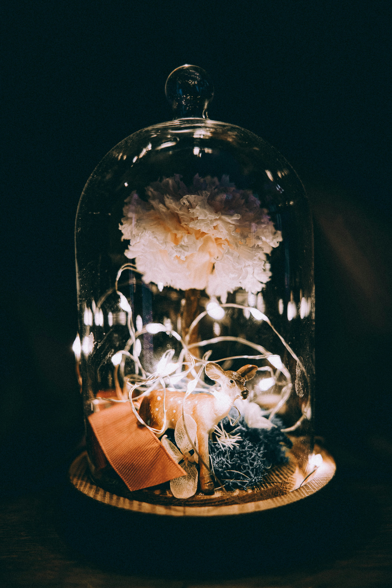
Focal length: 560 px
Question: I'd like to know which is nearer the camera: the point at (297, 293) or the wooden tray. Return JSON.
Answer: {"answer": "wooden tray"}

Question: Check: the folded orange fabric nearer than 10 cm to camera? Return JSON.
Answer: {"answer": false}

Question: the depth at the white flower seen at (200, 236) in centimetres? Return JSON.
Answer: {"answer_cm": 27.2}

Question: How far from the deer figurine seen at (200, 410) is the wooden tray seen at (216, 504) in centimetres? Return JSON.
Answer: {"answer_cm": 4.1}

Question: How far away does the deer figurine seen at (200, 410) sit from the point where this was shot in centimetres? Return JSON.
Answer: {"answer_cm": 25.3}

Question: For this image, is the point at (324, 499) less than 20 cm away from the camera? Return JSON.
Answer: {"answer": false}

Question: Depth reading at the point at (217, 300) in centimetres? Return JSON.
Answer: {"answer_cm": 30.9}

